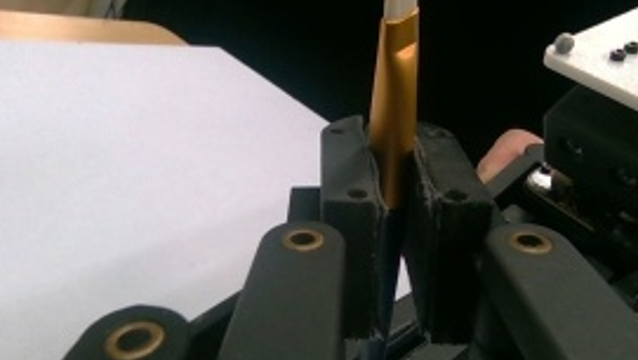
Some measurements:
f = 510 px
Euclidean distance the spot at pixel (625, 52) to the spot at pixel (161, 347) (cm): 16.7
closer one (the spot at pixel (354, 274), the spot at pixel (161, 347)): spot at pixel (161, 347)
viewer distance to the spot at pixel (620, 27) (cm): 17.3
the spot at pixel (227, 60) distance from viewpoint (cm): 59.4
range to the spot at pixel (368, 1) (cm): 117.2
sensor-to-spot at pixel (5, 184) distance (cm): 27.3
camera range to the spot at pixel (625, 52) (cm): 16.1
